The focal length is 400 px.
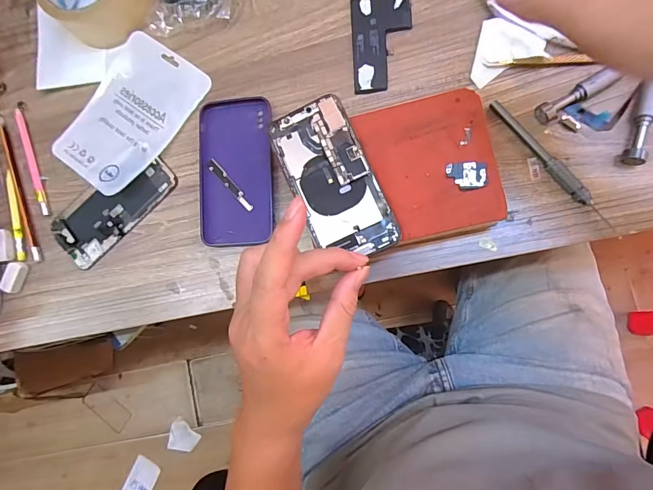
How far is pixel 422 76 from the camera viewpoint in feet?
1.257

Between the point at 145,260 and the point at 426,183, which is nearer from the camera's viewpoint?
the point at 426,183

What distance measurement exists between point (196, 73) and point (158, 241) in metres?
0.176

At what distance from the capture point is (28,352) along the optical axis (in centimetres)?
81.1

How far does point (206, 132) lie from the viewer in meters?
0.404

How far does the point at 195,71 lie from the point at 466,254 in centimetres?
32.3

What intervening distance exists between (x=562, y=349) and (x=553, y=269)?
98 mm

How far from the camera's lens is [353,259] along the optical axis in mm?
290

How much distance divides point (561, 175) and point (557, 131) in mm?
43

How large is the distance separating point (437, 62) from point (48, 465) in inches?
57.37

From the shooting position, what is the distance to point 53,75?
1.438 ft

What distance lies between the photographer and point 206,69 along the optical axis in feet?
1.362

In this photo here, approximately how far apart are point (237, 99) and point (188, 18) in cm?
10.7

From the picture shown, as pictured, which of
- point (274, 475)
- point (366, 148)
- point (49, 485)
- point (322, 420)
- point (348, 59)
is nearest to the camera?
point (274, 475)

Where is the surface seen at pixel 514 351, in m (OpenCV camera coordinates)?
(0.231, 0.131, 0.496)

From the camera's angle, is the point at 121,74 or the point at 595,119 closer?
the point at 595,119

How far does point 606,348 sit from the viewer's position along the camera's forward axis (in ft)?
1.554

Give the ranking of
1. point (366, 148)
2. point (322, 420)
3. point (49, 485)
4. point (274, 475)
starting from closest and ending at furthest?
point (274, 475)
point (366, 148)
point (322, 420)
point (49, 485)

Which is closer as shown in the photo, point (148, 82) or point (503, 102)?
point (503, 102)

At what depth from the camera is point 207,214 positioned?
39.3 cm

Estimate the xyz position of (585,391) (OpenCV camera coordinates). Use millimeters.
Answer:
(290, 164, 453)

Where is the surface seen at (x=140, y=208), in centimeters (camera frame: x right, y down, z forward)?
(-19.0, -3.7, 41.3)

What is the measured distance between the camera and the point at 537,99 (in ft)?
1.202
